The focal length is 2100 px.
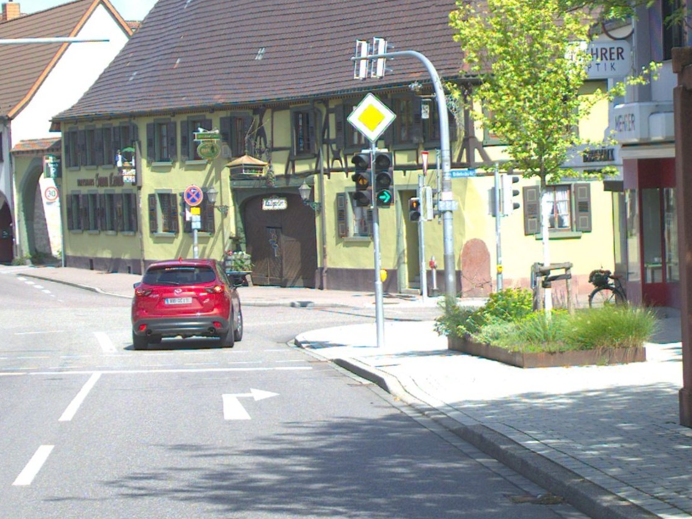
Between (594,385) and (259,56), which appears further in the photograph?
(259,56)

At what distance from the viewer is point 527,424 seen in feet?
58.7

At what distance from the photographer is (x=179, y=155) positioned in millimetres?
75204

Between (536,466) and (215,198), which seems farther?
(215,198)

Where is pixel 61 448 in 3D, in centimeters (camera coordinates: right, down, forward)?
(-231, 153, 1705)

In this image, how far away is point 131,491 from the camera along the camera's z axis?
46.4 ft

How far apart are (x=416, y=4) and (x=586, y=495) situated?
2105 inches

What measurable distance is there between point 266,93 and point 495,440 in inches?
2121

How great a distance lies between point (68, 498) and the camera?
1375cm

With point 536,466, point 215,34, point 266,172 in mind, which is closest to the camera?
point 536,466

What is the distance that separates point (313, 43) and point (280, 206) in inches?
221

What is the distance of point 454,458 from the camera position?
1641cm

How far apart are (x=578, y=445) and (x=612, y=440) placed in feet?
1.27

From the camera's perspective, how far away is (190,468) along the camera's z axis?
51.2 ft

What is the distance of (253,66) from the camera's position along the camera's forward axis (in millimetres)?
72770

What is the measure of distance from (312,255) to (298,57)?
21.6ft

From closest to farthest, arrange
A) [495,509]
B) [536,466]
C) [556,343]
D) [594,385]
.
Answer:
[495,509] < [536,466] < [594,385] < [556,343]

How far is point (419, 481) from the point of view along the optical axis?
1477cm

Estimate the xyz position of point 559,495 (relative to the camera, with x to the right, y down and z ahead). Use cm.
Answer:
(141, 155, 1390)

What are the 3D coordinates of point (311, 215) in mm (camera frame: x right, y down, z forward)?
(-1142, -1435, 68828)

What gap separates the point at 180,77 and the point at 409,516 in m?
64.2

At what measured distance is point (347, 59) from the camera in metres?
67.9

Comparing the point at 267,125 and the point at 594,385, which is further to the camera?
the point at 267,125
